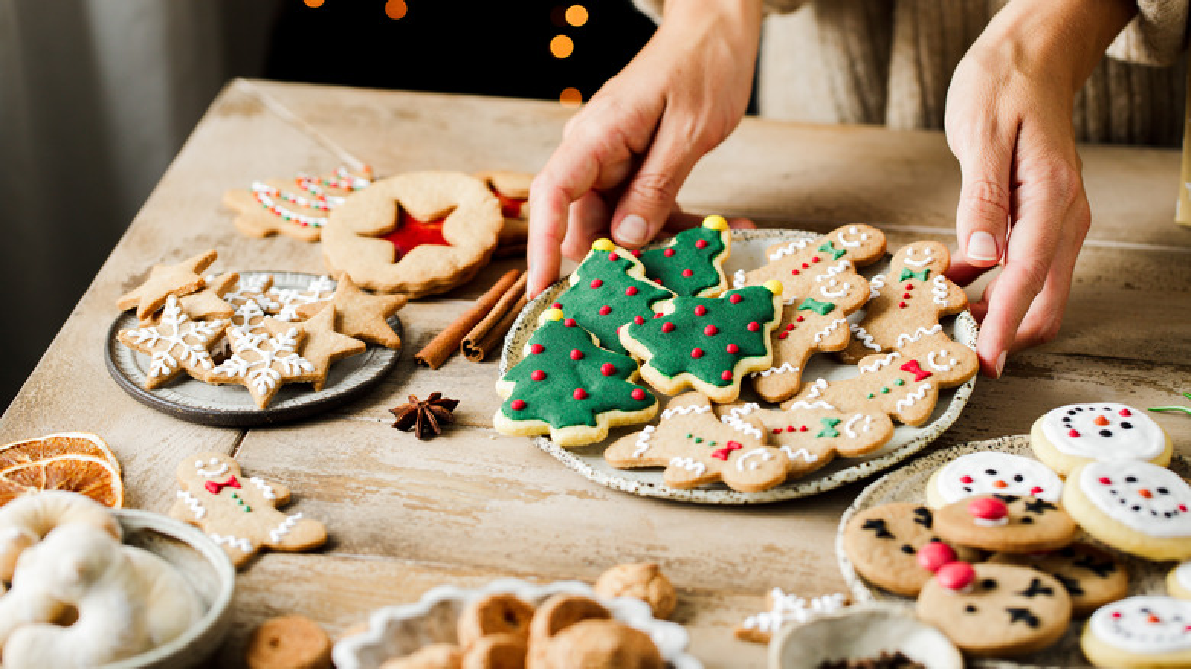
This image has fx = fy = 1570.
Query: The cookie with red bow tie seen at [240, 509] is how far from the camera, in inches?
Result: 30
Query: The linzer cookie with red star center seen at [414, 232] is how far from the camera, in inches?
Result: 39
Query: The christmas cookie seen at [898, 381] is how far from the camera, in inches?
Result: 32
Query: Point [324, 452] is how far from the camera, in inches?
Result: 32
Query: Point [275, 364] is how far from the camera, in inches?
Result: 33
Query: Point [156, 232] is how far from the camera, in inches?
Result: 40
